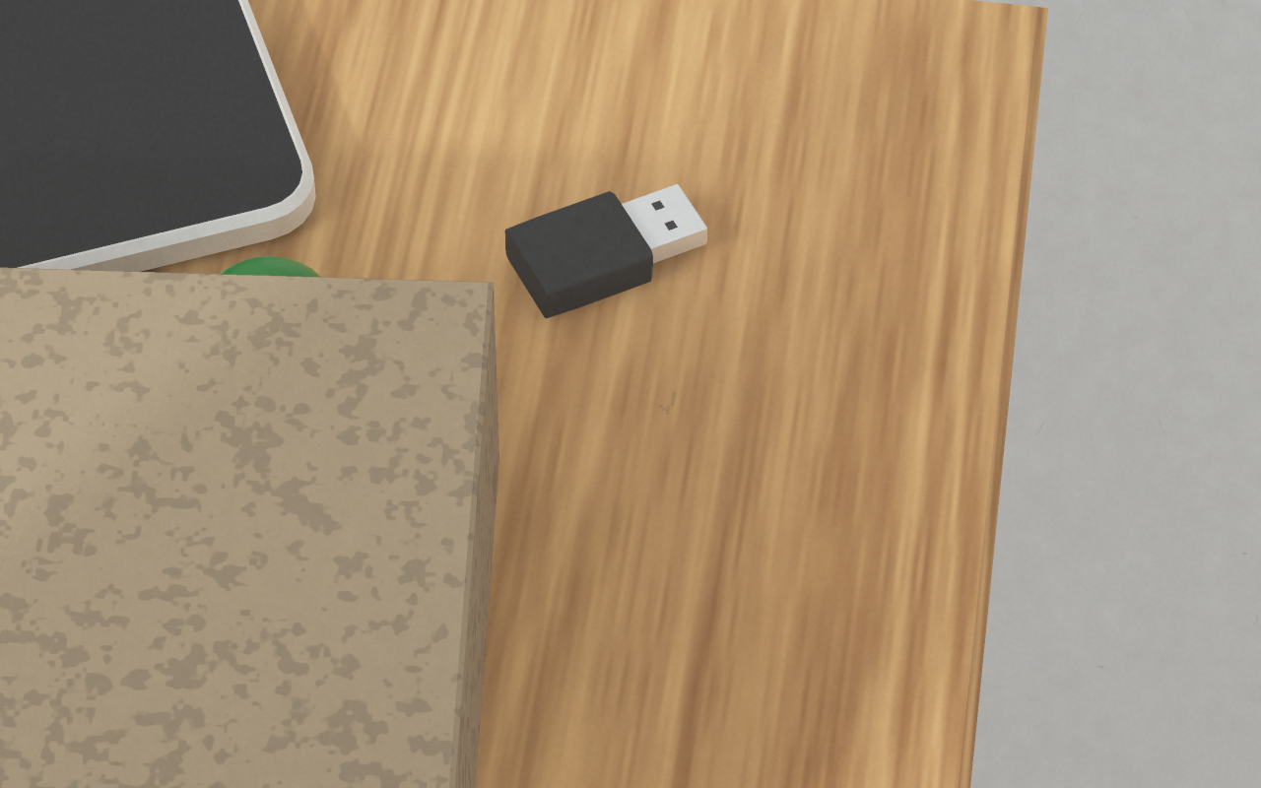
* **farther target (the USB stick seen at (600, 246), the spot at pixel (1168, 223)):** The spot at pixel (1168, 223).
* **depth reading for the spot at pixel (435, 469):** 602 mm.
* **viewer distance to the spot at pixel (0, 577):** 588 mm.
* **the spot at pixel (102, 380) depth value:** 613 mm.
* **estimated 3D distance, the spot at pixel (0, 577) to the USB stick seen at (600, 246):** 142 mm.
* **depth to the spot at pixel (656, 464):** 663 mm.
